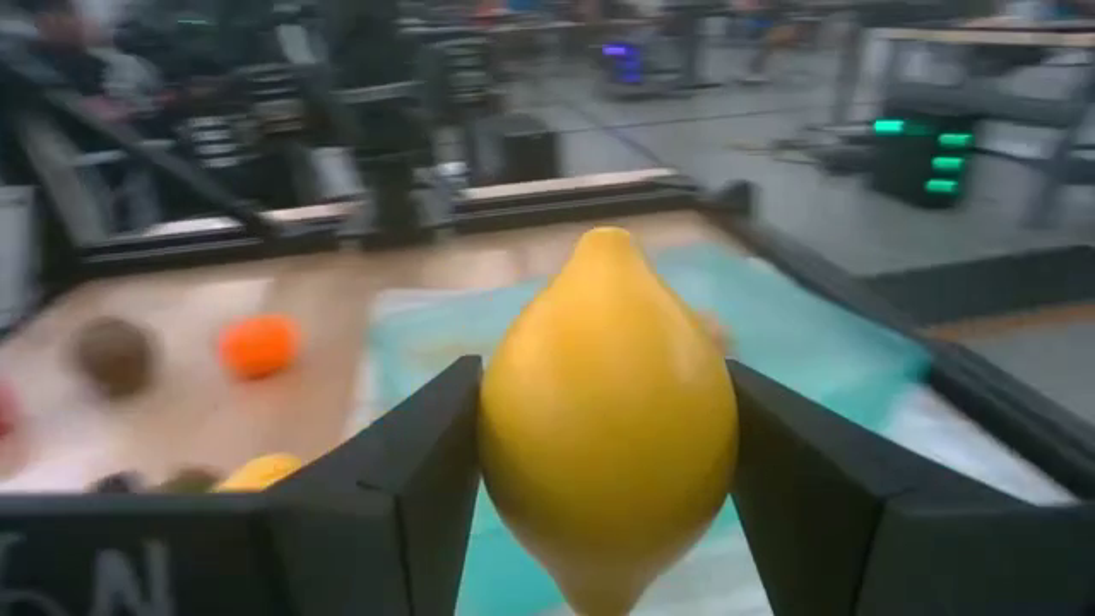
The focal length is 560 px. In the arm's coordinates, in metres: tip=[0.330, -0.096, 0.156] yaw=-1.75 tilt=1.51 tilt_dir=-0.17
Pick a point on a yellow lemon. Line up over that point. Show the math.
Yellow lemon: at (608, 420)
Spot straight below the gripper: (599, 396)
Offset right in the picture ~ -0.001 m
Offset up in the picture ~ -0.027 m
Picture right, in the arm's axes = (cos(yaw), sin(yaw)) = (cos(-1.75), sin(-1.75)) = (-0.178, -0.984)
Picture up, in the arm's axes = (-sin(yaw), cos(yaw)) = (0.984, -0.178)
Move = offset right * picture right + offset up * picture up = -0.001 * (-0.178, -0.984) + (-0.027) * (0.984, -0.178) = (-0.026, 0.006) m
Goal = tip + move = (0.330, -0.096) + (-0.026, 0.006) = (0.304, -0.090) m
Distance to move = sqrt((-0.026)**2 + 0.006**2) = 0.027 m
Already lined up (within 0.02 m)? 0.027 >= 0.02, so no
